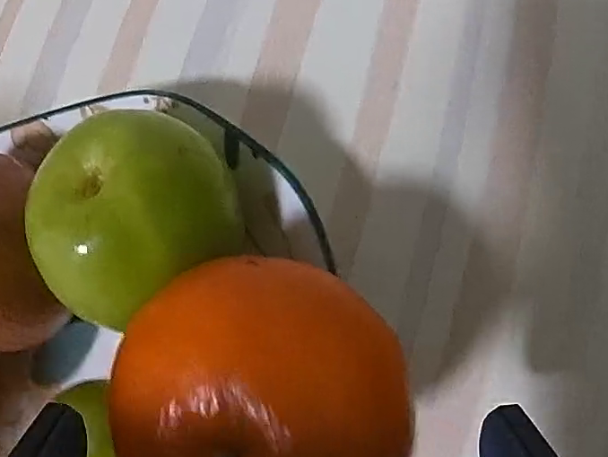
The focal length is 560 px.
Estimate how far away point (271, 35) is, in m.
0.185
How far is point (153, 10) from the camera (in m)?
0.200
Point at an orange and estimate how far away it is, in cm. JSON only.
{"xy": [262, 413], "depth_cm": 8.8}
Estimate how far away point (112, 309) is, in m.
0.124
